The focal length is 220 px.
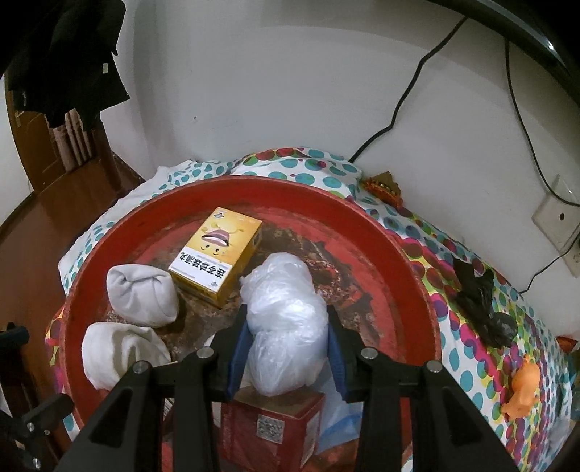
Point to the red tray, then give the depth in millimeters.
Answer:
(386, 256), 173 millimeters

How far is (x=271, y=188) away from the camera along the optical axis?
0.20 m

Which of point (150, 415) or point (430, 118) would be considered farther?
point (430, 118)

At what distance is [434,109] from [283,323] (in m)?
0.27

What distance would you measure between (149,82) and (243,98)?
0.37 m

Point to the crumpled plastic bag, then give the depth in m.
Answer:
[286, 323], 0.101 m

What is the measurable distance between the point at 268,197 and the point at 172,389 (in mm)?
180

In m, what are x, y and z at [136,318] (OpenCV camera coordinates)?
(-0.096, 0.044, 0.116)

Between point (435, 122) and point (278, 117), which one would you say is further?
point (278, 117)

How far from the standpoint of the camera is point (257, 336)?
10.1 cm

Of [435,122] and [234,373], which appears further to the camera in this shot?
[435,122]

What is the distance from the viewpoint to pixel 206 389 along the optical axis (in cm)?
6.1

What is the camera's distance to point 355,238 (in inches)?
7.52

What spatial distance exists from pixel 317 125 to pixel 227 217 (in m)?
0.23

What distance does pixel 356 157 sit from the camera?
28.9cm

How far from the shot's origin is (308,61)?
0.778ft

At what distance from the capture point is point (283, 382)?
8.8cm

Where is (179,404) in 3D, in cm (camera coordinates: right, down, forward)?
(-3.1, 4.6, 4.9)

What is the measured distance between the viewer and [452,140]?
180mm

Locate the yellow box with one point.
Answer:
(216, 251)
